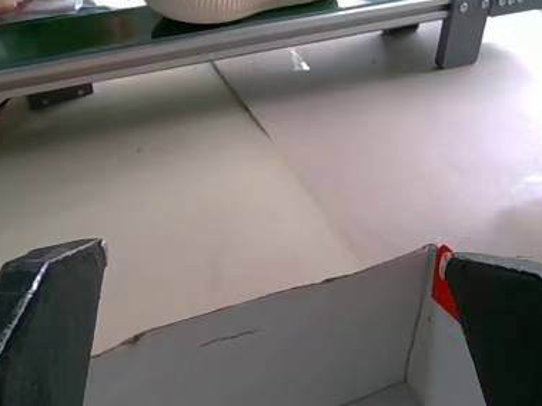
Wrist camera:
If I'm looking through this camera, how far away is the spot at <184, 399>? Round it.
Its depth is about 20cm.

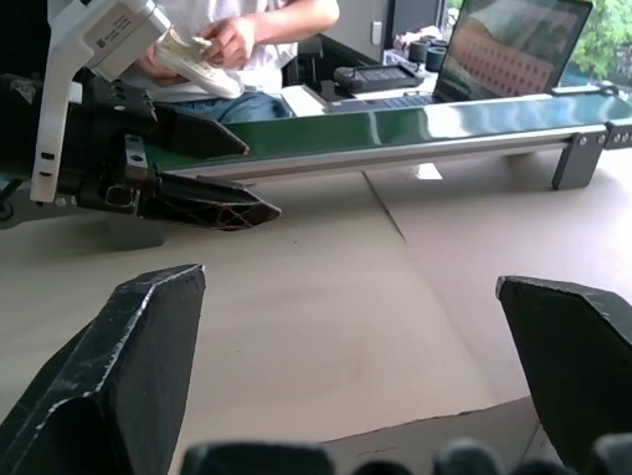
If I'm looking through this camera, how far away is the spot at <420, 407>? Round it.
Its depth is about 30cm.

